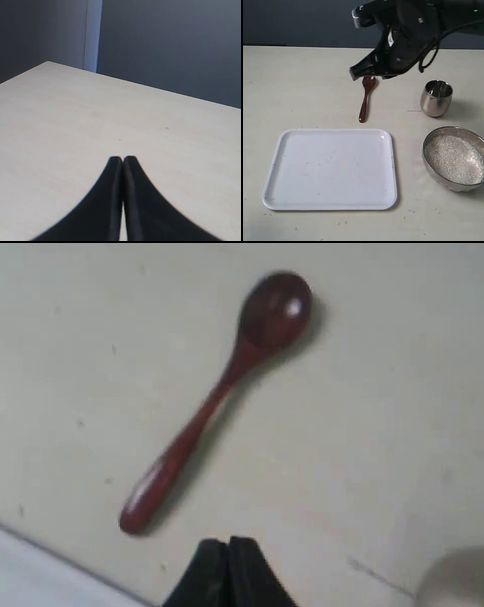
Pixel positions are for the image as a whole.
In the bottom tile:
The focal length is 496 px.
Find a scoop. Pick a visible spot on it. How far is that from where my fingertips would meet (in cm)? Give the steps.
Where the fingertips would meet: pixel (229, 574), depth ≈ 12.0 cm
Scoop: pixel (213, 407), depth ≈ 29.0 cm
Forward = object depth - fingertip depth = 29.0 - 12.0 = 17.0 cm
Right of the fingertips ≈ -1.0 cm
Down from the fingertips ≈ -5.2 cm
Distance = √(forward² + right² + down²) = √(17.0² + (-1.0)² + (-5.2)²) = 17.8 cm
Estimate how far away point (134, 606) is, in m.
0.257
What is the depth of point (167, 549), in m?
0.273
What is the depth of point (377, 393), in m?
0.310
